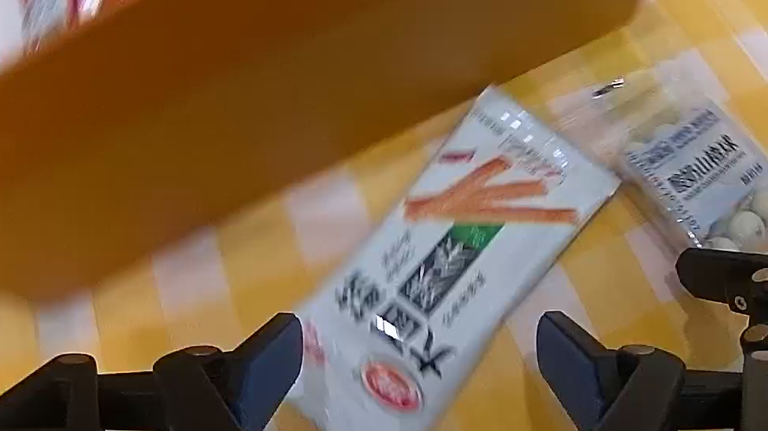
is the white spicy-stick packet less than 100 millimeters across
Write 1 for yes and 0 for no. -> 1
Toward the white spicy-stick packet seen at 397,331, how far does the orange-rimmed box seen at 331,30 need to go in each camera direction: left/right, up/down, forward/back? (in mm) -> Right: 17 millimeters, then down: 90 millimeters, then forward: 33 millimeters.
